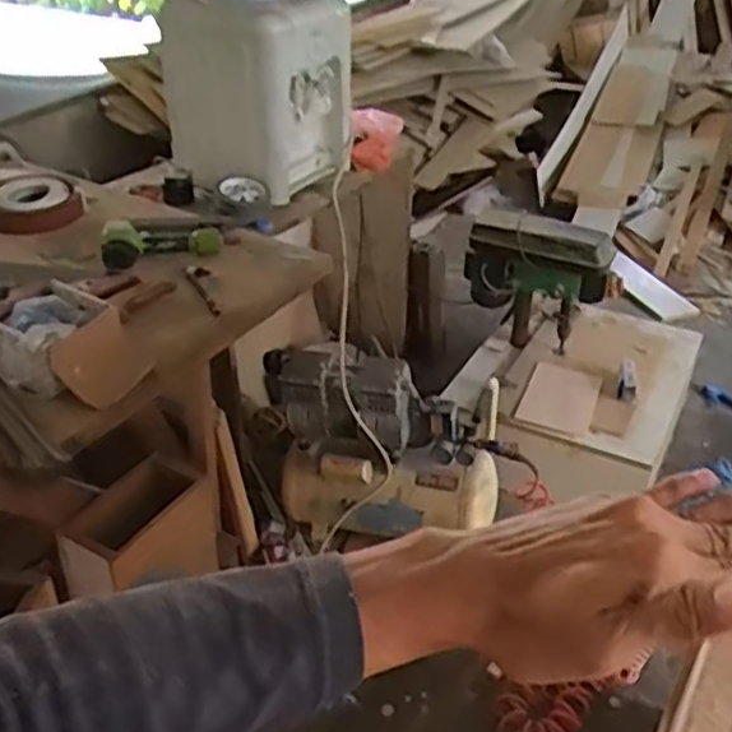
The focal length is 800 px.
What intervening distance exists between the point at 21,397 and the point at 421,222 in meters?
2.107

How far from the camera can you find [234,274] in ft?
4.310

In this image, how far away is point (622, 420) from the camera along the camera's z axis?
6.352ft

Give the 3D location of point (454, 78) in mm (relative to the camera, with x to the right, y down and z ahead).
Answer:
(276, -896, 2496)

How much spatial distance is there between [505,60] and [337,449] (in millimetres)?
1654

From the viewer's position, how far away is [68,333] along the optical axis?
1.002 meters

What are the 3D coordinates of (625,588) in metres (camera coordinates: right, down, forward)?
(0.106, 0.091, 0.326)

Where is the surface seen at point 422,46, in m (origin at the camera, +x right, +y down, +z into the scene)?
(0.173, -0.973, 2.441)

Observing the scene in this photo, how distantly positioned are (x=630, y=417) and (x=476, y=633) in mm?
1706

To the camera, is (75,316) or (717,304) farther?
(717,304)

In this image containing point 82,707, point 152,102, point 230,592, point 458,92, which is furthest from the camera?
point 458,92

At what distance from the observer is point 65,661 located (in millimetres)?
307

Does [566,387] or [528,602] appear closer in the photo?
[528,602]

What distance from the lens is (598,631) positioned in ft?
1.043

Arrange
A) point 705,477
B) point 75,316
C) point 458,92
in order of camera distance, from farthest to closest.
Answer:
point 458,92 > point 75,316 > point 705,477

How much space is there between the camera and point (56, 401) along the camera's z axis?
1030mm

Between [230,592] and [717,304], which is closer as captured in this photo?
[230,592]

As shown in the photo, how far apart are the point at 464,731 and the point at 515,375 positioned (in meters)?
0.855

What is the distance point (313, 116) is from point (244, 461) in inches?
33.24

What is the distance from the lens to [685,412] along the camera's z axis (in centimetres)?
225.9

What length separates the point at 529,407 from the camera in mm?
1972

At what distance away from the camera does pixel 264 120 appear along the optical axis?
4.969ft

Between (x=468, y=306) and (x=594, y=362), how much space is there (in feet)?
1.939
